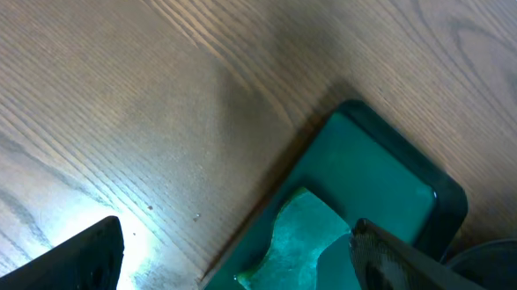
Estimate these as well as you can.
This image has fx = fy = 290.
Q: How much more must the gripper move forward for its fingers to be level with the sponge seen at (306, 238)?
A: Approx. 136 millimeters
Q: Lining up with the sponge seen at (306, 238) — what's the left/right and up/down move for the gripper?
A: 69 millimeters to the right, 146 millimeters down
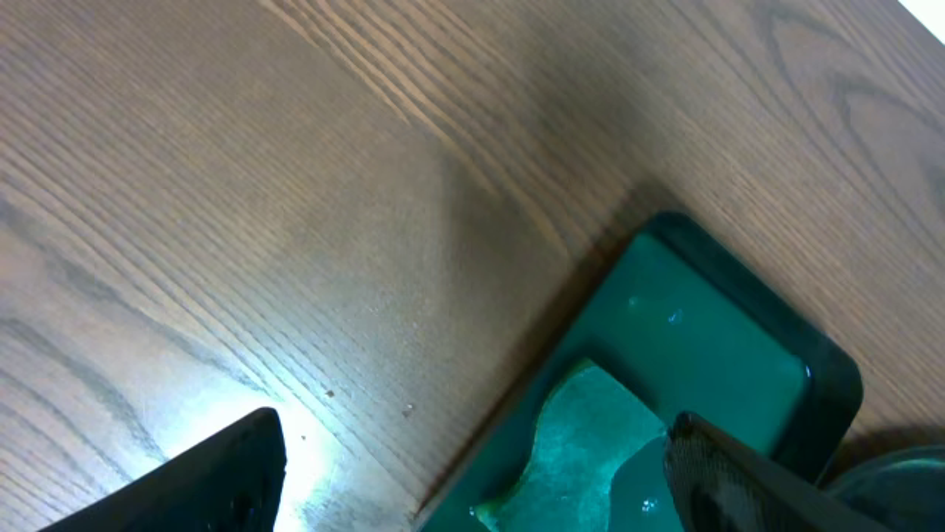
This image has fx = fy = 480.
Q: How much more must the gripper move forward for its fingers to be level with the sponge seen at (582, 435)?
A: Approx. 139 millimeters
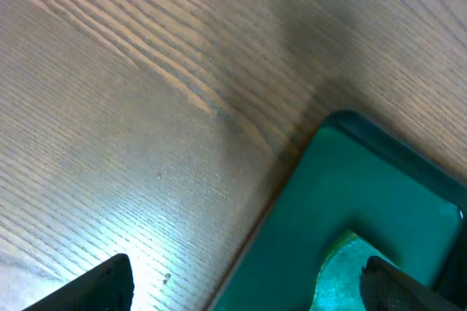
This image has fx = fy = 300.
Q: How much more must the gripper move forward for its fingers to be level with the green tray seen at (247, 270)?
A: Approx. 122 millimeters
